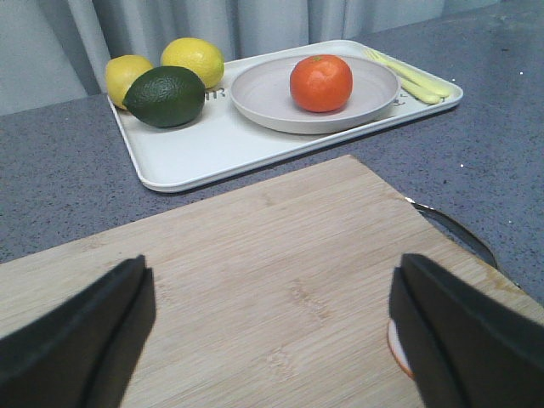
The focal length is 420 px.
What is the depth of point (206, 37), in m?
0.614
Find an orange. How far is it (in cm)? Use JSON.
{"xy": [321, 78], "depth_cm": 44.0}
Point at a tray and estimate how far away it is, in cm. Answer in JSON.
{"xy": [222, 146], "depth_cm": 43.3}
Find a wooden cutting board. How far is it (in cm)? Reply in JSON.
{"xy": [273, 268], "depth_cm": 28.0}
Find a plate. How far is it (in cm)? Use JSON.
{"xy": [259, 91], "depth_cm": 54.3}
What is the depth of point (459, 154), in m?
0.399
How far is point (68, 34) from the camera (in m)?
0.537
